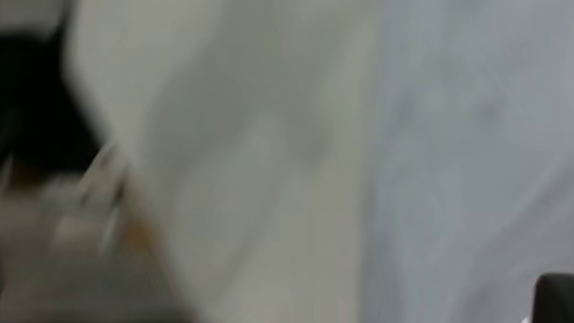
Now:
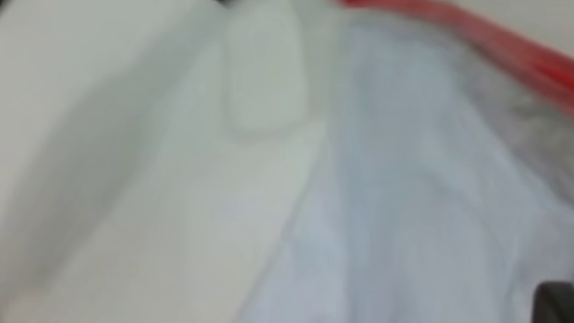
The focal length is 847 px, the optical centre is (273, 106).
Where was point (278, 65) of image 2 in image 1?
out of view
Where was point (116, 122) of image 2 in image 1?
out of view
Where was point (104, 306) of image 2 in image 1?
[219, 169]
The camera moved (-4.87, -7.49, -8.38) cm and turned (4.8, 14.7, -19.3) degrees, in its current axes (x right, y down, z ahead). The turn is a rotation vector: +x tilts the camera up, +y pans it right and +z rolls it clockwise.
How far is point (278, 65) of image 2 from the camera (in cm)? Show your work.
In image 1: out of view, so can't triangulate
Depth by eye ≈ 46.1 cm
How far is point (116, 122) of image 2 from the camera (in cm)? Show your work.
In image 1: out of view, so can't triangulate
Depth by eye ≈ 54.8 cm
